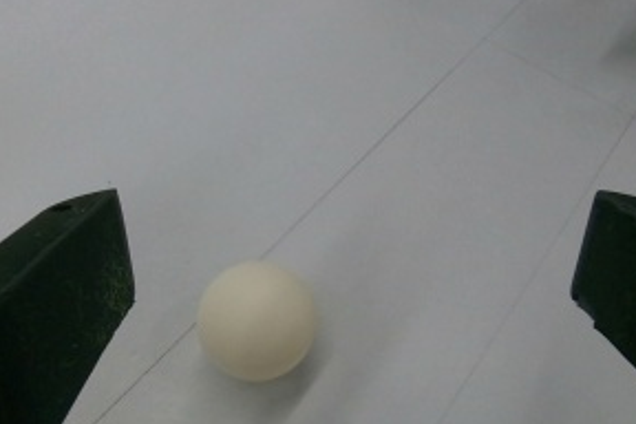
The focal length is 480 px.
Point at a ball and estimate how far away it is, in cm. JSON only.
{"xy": [257, 321], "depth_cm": 14.8}
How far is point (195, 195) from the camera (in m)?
0.209
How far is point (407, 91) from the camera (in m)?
0.252
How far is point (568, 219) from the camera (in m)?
0.218
